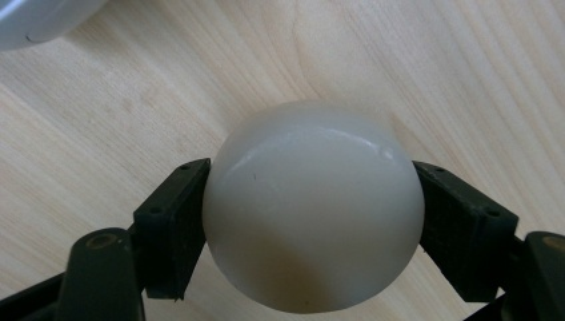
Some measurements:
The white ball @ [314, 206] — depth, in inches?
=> 3.1 in
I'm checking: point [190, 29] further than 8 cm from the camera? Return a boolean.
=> True
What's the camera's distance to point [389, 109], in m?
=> 0.141 m
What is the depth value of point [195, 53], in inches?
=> 5.0 in
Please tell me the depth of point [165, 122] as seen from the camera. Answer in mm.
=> 135 mm
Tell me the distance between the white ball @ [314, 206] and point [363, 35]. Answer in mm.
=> 90 mm
